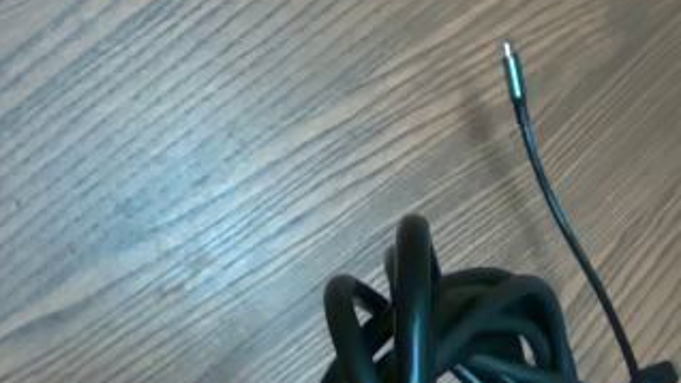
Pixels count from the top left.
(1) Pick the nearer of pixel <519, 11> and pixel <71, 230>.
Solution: pixel <71, 230>
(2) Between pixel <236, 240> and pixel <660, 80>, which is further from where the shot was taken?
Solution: pixel <660, 80>
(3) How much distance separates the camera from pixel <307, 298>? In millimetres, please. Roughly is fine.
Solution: 358
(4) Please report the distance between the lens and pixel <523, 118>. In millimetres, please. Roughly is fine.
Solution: 404
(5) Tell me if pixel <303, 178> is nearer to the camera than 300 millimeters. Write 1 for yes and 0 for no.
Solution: 0
